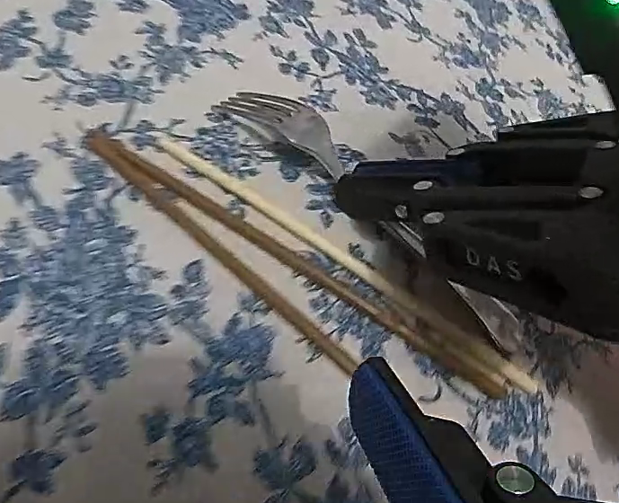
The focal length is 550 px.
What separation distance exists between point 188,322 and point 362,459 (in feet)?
0.261

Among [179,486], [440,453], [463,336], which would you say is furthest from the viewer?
[463,336]

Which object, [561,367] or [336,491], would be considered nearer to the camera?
[336,491]

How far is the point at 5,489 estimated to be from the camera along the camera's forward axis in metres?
0.144

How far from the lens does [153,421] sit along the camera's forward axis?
171 millimetres

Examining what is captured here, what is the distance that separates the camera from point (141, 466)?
16.2 cm

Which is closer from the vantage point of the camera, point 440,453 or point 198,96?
point 440,453

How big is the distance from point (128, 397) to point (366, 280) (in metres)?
0.101

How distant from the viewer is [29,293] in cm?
18.1

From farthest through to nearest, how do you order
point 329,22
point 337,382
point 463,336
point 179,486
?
1. point 329,22
2. point 463,336
3. point 337,382
4. point 179,486

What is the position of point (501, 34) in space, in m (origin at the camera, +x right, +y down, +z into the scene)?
(0.151, -0.154, 0.374)

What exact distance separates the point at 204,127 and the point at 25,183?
0.280 feet

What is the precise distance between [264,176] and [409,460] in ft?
0.534

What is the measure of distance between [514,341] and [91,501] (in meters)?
0.178

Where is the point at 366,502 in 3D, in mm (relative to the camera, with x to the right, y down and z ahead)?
(24, 85, 176)

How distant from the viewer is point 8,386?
0.161m

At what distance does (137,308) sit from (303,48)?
0.597 ft

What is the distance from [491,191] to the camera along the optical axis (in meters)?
0.177

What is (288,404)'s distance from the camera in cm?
18.8

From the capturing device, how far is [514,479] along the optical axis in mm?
85

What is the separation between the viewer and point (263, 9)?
0.313 meters

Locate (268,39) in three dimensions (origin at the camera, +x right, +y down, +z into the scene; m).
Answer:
(-0.019, -0.118, 0.296)

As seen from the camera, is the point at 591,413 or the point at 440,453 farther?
the point at 591,413
